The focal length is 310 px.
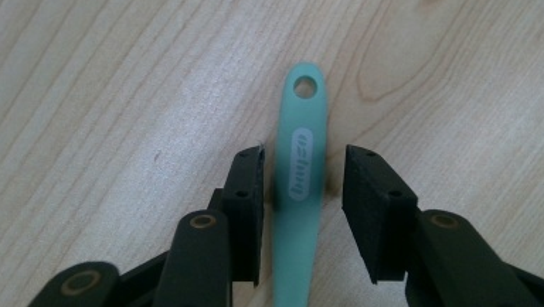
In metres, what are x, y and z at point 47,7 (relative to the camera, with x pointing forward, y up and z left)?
(0.106, 0.050, 0.078)

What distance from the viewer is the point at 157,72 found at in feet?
0.357

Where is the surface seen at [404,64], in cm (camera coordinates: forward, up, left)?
(11.2, 3.3, -4.8)

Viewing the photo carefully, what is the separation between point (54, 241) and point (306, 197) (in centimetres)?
9.4

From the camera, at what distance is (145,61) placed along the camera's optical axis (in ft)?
0.355

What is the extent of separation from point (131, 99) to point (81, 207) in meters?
0.043

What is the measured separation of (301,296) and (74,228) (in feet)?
0.284

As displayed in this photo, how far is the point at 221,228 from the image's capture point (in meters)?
0.066

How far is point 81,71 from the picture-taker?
4.24 inches

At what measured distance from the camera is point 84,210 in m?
0.112

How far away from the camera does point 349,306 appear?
11.8cm

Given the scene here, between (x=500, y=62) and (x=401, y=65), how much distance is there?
37 mm

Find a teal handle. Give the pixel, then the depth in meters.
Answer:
(299,197), 0.108 meters

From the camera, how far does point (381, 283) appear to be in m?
0.118

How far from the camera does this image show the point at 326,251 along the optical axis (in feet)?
0.381
